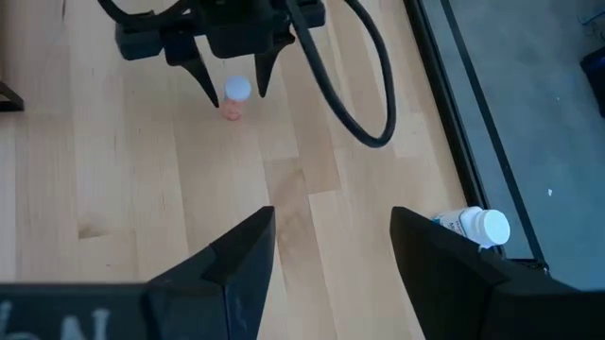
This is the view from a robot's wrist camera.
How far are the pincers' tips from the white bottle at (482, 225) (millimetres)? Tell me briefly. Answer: 305 mm away.
